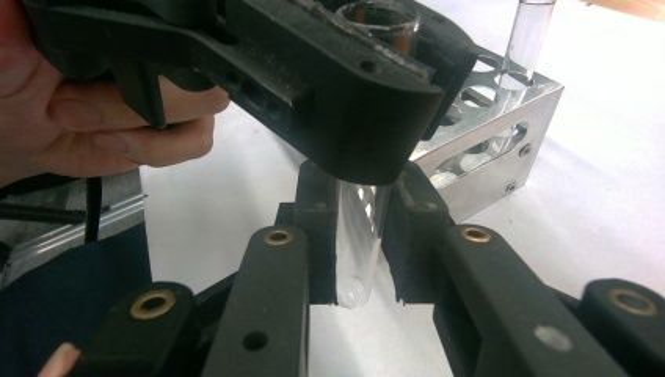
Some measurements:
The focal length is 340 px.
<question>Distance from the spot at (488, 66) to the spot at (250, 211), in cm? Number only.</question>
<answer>17.8</answer>
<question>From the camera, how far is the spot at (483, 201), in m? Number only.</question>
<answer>0.207</answer>
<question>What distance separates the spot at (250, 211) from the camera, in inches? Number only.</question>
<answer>9.6</answer>
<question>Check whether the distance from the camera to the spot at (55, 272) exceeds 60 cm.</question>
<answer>Nope.</answer>
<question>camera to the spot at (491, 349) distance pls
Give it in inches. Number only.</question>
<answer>2.1</answer>
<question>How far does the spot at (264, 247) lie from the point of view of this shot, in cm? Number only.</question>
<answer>7.1</answer>
